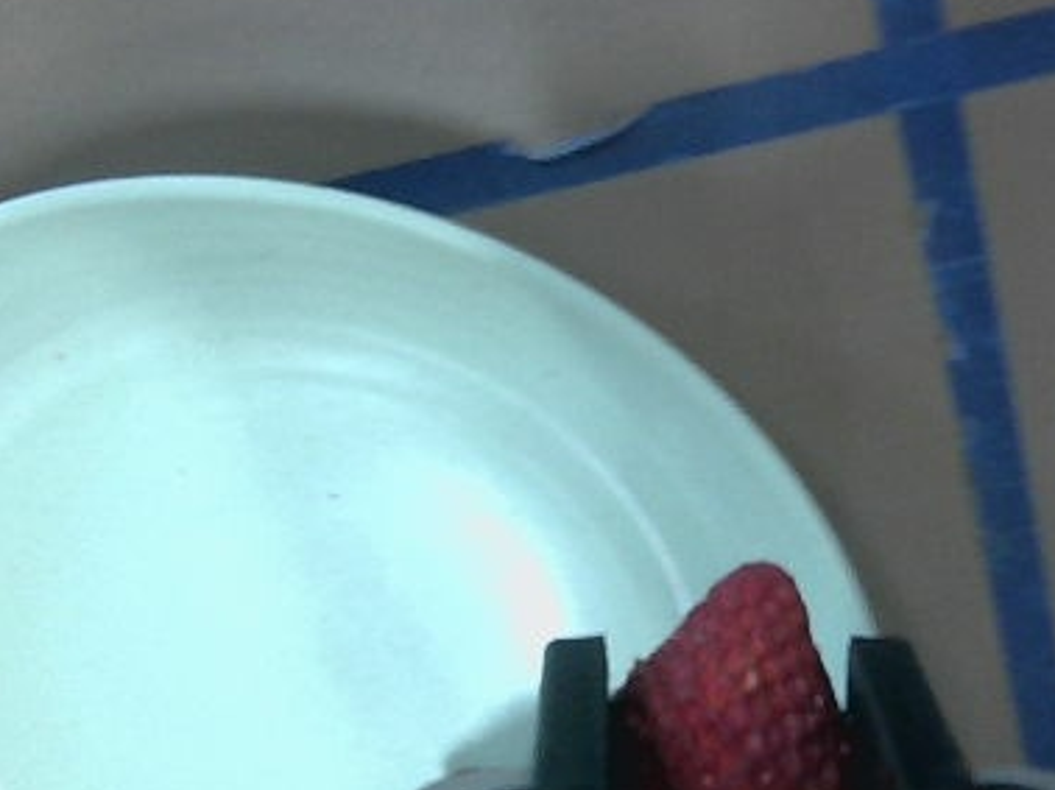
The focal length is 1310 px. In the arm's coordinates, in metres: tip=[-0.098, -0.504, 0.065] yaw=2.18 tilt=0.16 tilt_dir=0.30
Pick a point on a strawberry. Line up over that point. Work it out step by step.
Strawberry: pixel (724, 724)
Going straight down, the gripper lands at: (733, 716)
Error right in the picture: about -0.002 m
Error up in the picture: about 0.005 m
Picture right, in the arm's axes = (cos(yaw), sin(yaw)) = (cos(2.18), sin(2.18)) = (-0.572, 0.820)
Picture up, in the arm's axes = (-sin(yaw), cos(yaw)) = (-0.820, -0.572)
Move = error right * picture right + error up * picture up = -0.002 * (-0.572, 0.820) + 0.005 * (-0.820, -0.572) = (-0.003, -0.004) m
New position = tip + move = (-0.098, -0.504) + (-0.003, -0.004) = (-0.101, -0.508) m
Length of the move = sqrt((-0.003)^2 + (-0.004)^2) = 0.005 m
Lined up to begin with (within 0.02 m)? 0.005 < 0.02, so yes
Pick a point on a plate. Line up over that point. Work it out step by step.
Plate: pixel (174, 515)
Going straight down, the gripper lands at: (733, 716)
Error right in the picture: about -0.095 m
Error up in the picture: about -0.002 m
Picture right, in the arm's axes = (cos(yaw), sin(yaw)) = (cos(2.18), sin(2.18)) = (-0.572, 0.820)
Picture up, in the arm's axes = (-sin(yaw), cos(yaw)) = (-0.820, -0.572)
Move = error right * picture right + error up * picture up = -0.095 * (-0.572, 0.820) + (-0.002) * (-0.820, -0.572) = (0.056, -0.077) m
New position = tip + move = (-0.098, -0.504) + (0.056, -0.077) = (-0.042, -0.581) m
Length of the move = sqrt(0.056^2 + (-0.077)^2) = 0.095 m
Lined up to begin with (within 0.02 m)? 0.095 >= 0.02, so no
